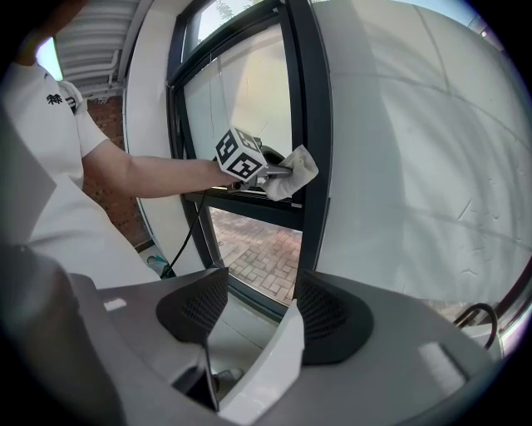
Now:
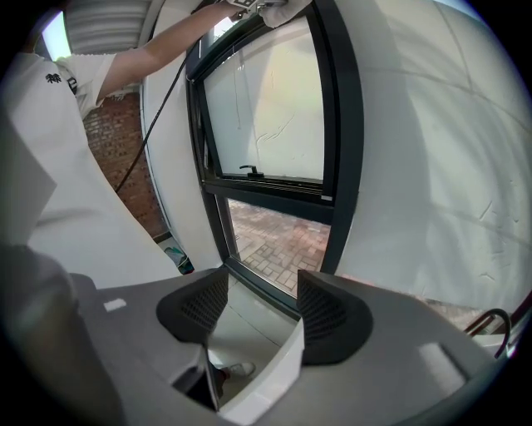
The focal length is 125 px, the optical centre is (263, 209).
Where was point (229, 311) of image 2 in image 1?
hidden
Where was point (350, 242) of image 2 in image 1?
[325, 246]
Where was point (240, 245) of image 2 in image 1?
[224, 251]
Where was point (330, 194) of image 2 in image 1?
[299, 201]
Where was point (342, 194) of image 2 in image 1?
[310, 201]
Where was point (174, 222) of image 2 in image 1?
[156, 230]
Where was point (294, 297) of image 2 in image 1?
[279, 301]
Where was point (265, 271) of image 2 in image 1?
[249, 277]
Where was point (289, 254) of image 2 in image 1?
[273, 258]
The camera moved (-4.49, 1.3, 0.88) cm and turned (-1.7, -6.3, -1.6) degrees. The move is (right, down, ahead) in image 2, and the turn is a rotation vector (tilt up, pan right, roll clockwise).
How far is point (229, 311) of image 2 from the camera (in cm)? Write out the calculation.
Match in image 1: hidden, so can't triangulate
Depth ~ 80.1 cm
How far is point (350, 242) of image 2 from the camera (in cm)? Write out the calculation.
Match in image 1: (325, 246)
Lens distortion: too large to triangulate
Depth ~ 40.5 cm
